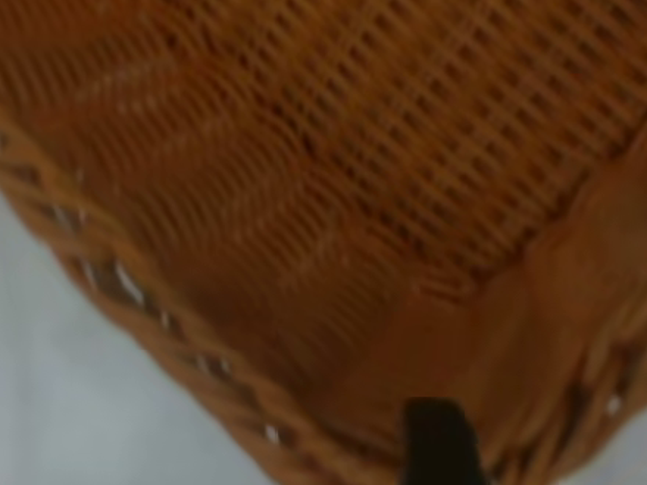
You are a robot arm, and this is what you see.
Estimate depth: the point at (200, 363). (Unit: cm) 17.2
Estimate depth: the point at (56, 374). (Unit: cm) 28.7
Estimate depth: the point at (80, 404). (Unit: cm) 28.4
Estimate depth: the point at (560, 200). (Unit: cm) 23.3
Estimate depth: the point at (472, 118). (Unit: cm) 24.0
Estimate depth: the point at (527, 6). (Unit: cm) 23.6
